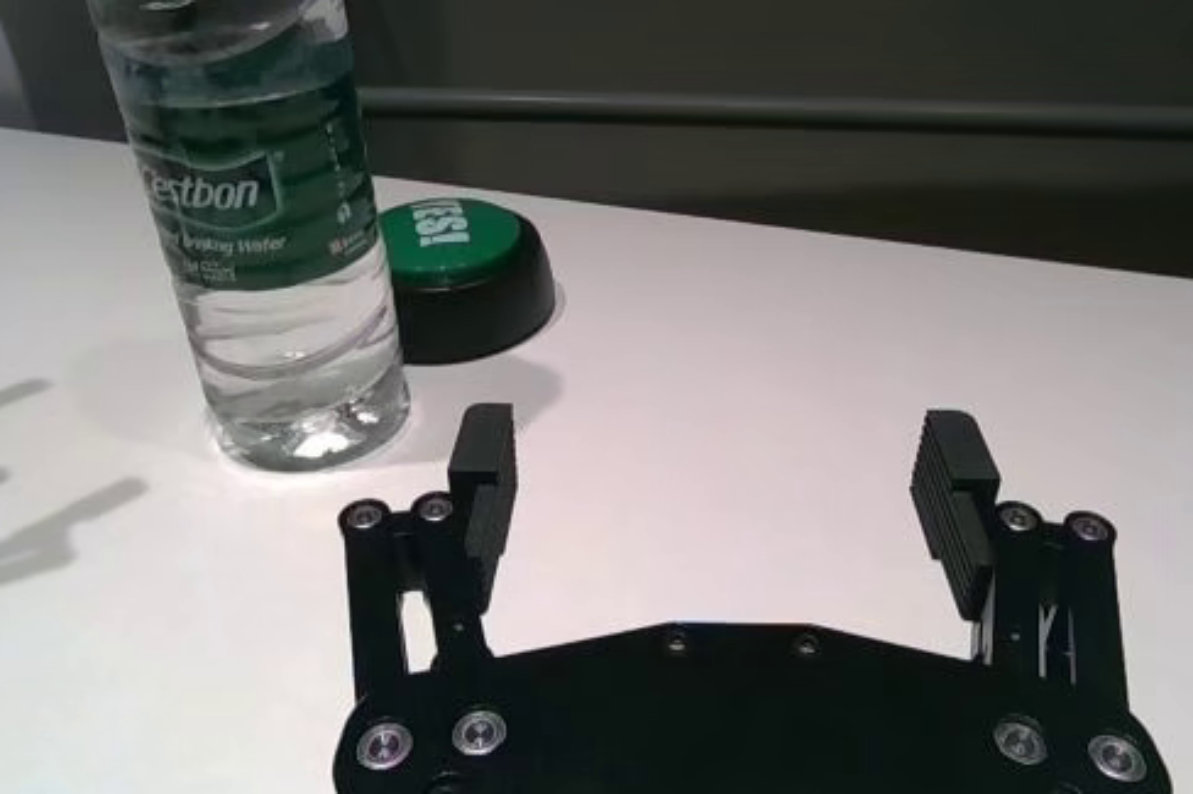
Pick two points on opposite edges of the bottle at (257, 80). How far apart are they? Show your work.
Real span ~ 5.7 cm
Endpoints: (123, 114), (351, 57)
Span in the image = sqrt((351 - 123)**2 + (114 - 57)**2) = 235 px
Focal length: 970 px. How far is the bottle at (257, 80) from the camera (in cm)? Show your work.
Depth = focal length * real span / span in the image = 970 * 5.7 / 235 = 23.5 cm
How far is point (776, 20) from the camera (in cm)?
85.4
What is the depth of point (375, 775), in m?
0.098
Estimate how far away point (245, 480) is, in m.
0.290
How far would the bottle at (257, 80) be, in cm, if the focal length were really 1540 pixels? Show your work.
Depth = focal length * real span / span in the image = 1540 * 5.7 / 235 = 37.4 cm
